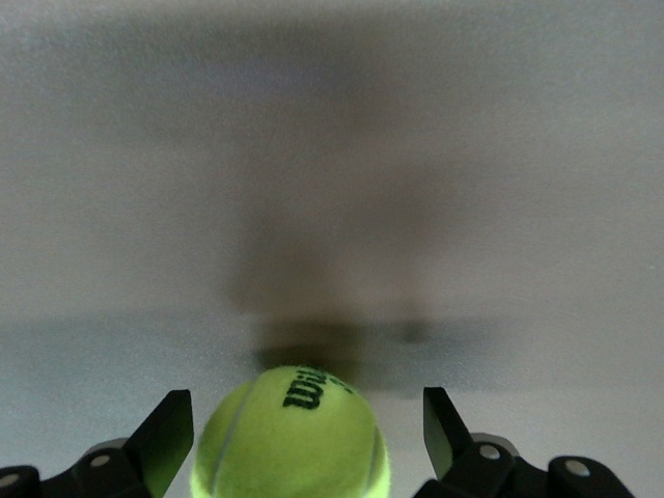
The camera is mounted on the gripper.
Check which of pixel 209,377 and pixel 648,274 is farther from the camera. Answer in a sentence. Pixel 209,377 is further away.
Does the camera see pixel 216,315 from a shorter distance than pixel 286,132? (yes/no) no
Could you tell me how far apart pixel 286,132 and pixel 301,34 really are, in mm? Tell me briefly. Close to 26 millimetres.
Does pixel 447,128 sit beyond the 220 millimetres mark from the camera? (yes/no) no
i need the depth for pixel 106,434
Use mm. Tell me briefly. Approximately 199 millimetres.
